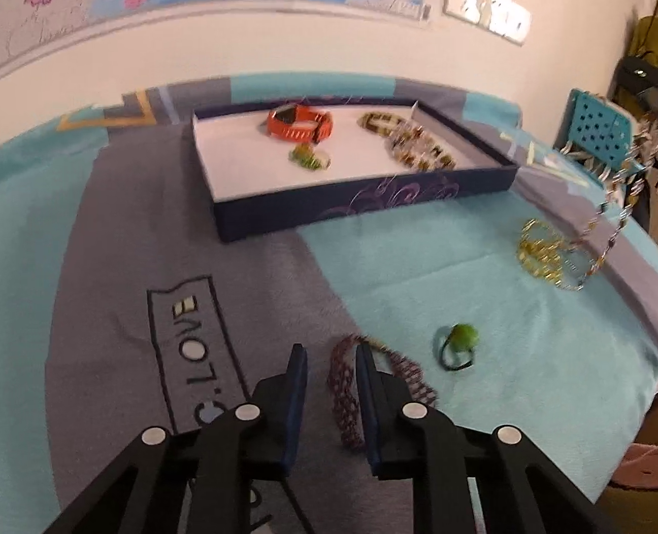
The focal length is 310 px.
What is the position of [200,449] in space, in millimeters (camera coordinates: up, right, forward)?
(-43, -30, 60)

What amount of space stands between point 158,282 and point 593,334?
29.4 centimetres

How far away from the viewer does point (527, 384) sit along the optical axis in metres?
0.137

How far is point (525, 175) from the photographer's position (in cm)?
33.1

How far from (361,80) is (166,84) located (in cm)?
27.7

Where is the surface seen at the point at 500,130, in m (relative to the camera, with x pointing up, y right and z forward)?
(0.250, 0.310, 0.464)

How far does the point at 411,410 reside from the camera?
0.242ft

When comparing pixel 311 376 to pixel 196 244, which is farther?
pixel 196 244

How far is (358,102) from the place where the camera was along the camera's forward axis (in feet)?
1.138

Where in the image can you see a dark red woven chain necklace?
(342, 389)

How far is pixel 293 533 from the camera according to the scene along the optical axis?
0.274ft

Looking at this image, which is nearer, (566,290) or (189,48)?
(566,290)

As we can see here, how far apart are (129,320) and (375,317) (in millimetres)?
129

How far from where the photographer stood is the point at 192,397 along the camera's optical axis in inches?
4.58

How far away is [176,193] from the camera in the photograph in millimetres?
217

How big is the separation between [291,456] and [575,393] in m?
0.172

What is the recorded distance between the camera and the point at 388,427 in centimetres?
7.1

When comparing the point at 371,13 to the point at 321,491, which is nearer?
the point at 321,491
